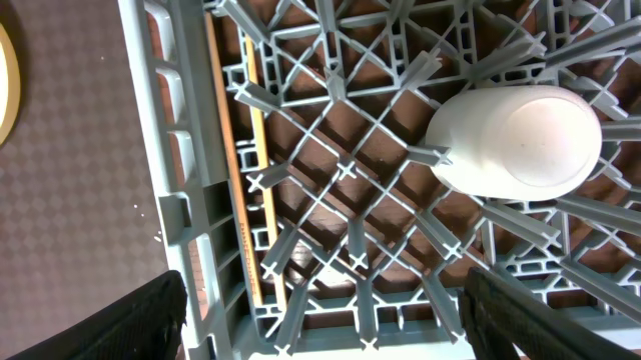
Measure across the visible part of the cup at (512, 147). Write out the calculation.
Physical span ≈ 5.9 cm
Edge pixels: (512, 86), (512, 199)
Apparent span = 199 − 86 = 113 px
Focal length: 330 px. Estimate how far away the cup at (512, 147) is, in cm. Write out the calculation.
Depth = focal length × physical span ÷ apparent span = 330 × 5.9 ÷ 113 = 17.2 cm
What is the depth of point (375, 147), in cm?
26.8
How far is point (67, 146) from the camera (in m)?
0.294
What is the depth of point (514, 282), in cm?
25.4
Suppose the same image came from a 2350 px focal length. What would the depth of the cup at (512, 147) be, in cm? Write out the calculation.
Depth = focal length × physical span ÷ apparent span = 2350 × 5.9 ÷ 113 = 122.7 cm
